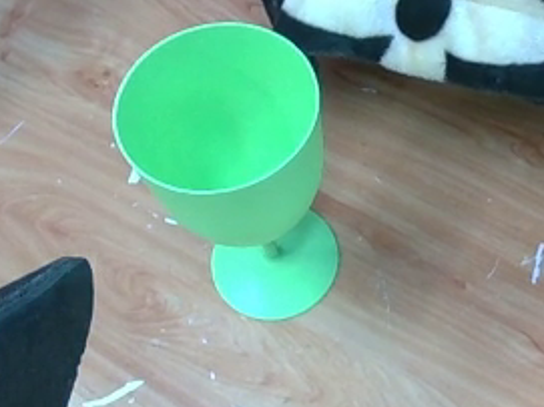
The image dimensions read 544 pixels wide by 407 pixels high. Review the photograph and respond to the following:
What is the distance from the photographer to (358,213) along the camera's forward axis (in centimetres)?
47.1

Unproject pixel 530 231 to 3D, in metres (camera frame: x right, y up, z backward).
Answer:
(0.153, -0.017, -0.449)

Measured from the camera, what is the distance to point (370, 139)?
49.2cm

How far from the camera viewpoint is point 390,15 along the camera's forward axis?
380 millimetres

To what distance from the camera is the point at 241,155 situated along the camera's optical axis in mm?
385

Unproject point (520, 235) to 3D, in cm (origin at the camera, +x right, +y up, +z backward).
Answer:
(14.7, -1.9, -44.9)

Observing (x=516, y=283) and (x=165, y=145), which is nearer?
(x=165, y=145)

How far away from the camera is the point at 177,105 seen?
0.351 metres

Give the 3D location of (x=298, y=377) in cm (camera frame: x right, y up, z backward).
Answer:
(1.5, -9.6, -43.2)

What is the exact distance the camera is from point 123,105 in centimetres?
32.6

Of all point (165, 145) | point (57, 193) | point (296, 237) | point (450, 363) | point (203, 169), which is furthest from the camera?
point (57, 193)

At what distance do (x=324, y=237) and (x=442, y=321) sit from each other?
0.279 ft

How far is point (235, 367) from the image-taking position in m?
0.440

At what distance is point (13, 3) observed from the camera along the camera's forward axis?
0.585 meters

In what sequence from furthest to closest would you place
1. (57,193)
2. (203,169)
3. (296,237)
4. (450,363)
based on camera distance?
1. (57,193)
2. (296,237)
3. (450,363)
4. (203,169)

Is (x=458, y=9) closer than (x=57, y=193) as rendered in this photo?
Yes

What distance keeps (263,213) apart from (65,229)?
21.1 cm

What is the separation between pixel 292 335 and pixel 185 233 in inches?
3.66

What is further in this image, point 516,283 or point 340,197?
point 340,197

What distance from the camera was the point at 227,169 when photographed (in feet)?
1.264

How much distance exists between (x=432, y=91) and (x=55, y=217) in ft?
0.826

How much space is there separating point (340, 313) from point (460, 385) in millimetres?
78

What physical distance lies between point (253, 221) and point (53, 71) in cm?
28.2
